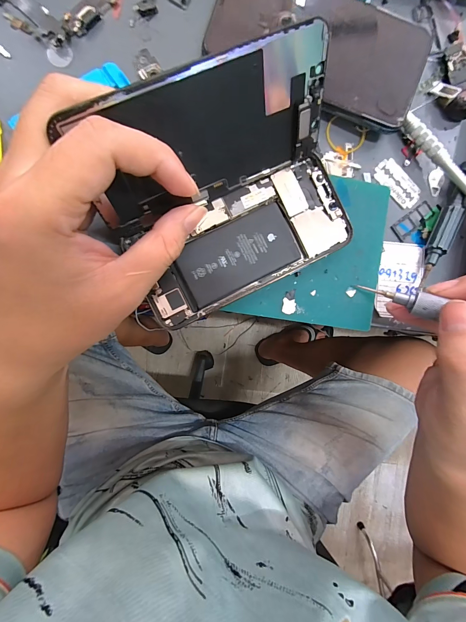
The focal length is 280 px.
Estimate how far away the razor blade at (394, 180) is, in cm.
21.9
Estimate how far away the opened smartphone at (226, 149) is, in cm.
15.6
